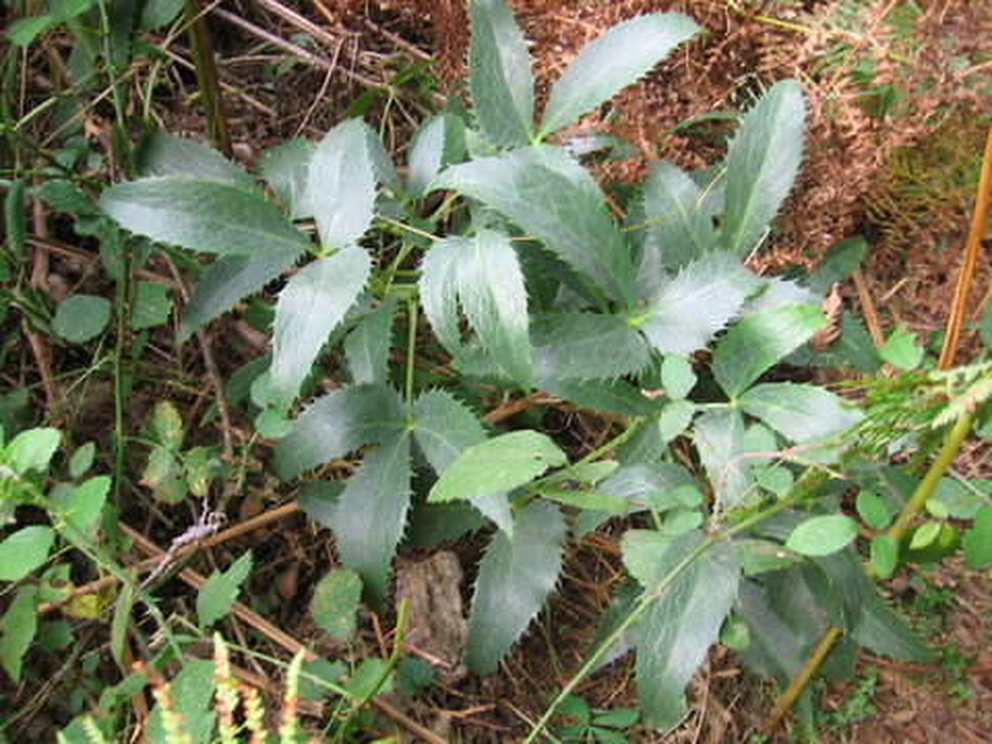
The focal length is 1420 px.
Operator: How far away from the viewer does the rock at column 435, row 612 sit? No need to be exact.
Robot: 86 cm.
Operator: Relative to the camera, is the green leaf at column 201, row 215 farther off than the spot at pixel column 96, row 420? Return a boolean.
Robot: False
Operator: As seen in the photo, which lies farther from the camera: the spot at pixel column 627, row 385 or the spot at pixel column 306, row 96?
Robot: The spot at pixel column 306, row 96.
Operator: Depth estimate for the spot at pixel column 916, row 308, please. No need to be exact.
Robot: 95 cm.
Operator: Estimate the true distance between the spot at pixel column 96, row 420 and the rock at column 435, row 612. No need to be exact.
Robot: 25 cm.
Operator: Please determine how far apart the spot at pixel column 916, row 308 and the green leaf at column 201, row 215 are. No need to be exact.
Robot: 49 cm.
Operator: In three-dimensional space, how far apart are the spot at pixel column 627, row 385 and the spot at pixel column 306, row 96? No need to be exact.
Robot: 35 cm.
